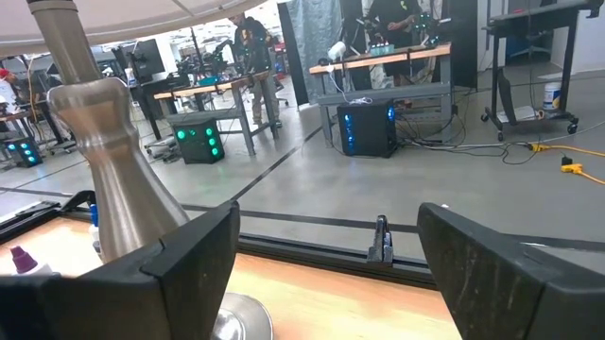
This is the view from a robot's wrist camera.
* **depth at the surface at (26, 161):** 3.78 metres
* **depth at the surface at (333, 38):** 3.41 metres
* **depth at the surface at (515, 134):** 2.27 metres
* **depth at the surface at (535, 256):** 0.07 metres
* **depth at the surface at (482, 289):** 0.07 metres
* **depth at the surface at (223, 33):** 3.16 metres
